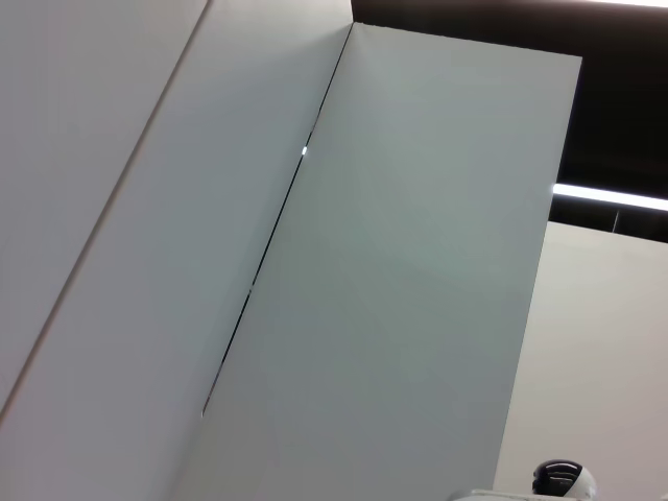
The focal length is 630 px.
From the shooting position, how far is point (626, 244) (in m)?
3.198

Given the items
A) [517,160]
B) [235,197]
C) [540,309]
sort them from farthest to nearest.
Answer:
[540,309] → [517,160] → [235,197]

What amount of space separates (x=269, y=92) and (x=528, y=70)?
44.4cm

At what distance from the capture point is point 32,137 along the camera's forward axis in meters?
0.461

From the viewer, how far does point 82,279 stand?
1.803ft

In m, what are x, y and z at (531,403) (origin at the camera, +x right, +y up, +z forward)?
(0.916, -0.673, 2.866)

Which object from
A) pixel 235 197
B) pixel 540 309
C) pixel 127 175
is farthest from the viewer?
pixel 540 309

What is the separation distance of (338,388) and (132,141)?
443 millimetres

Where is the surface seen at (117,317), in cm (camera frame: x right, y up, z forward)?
(-20.1, -6.2, 61.4)

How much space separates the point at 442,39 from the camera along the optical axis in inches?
42.11

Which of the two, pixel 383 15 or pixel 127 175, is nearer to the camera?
pixel 127 175

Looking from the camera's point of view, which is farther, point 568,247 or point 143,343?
point 568,247

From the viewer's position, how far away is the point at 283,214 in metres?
0.971

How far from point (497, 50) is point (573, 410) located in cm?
221.2

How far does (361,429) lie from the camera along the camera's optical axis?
0.833 m

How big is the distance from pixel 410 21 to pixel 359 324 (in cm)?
280.3

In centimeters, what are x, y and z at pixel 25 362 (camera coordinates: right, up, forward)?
(-23.8, -8.7, 50.7)

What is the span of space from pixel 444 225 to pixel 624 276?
254.1 cm

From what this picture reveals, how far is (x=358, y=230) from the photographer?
0.943 m

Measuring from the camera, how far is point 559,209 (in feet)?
13.677

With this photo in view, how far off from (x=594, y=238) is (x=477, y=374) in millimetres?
2666

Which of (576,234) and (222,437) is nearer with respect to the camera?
(222,437)

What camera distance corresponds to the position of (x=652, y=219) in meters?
3.927
